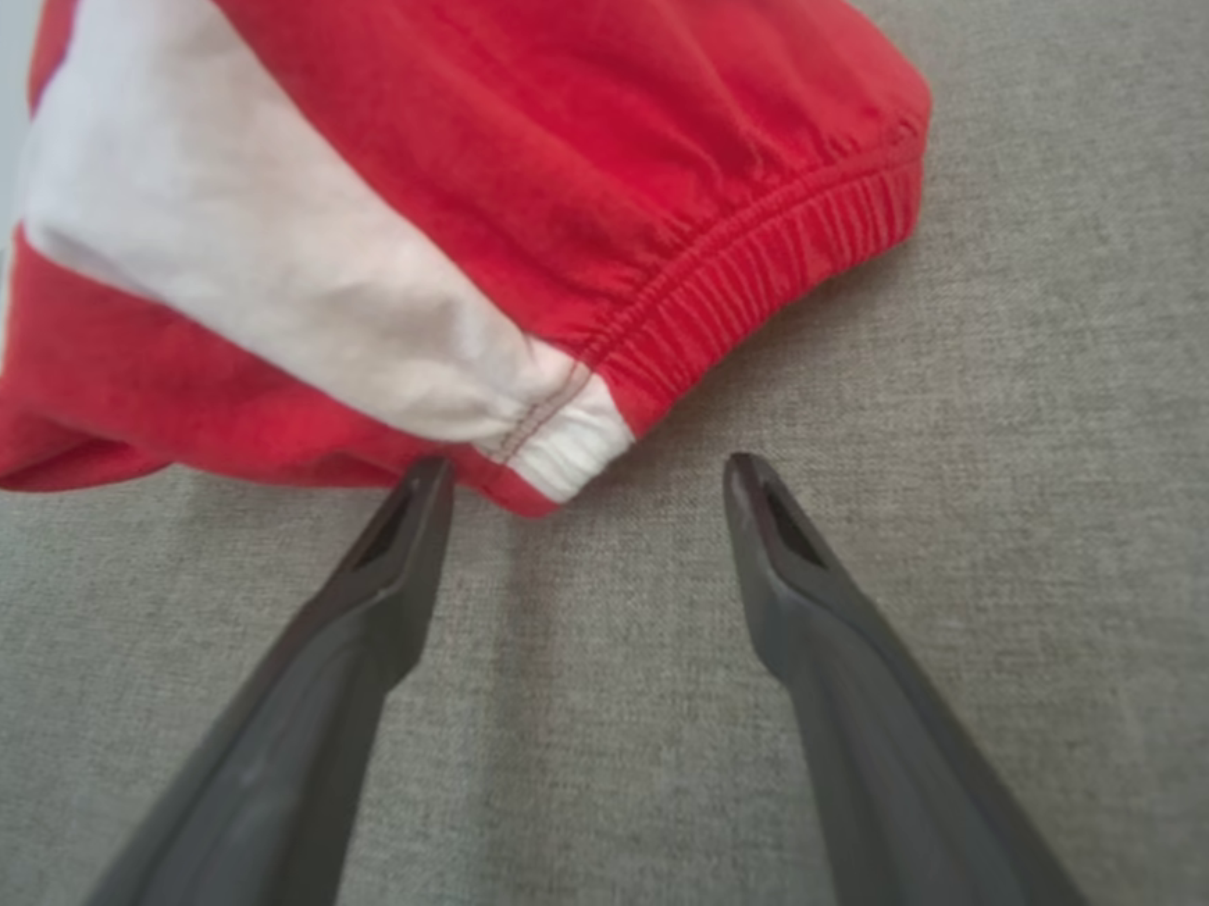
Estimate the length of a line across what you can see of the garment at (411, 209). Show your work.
Actual size ≈ 13.5 cm
Edge pixels: (20, 209), (916, 209)
Apparent size = 916 − 20 = 896 px
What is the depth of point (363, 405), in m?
0.092
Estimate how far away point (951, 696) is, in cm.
8.9
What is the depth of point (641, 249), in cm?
9.8
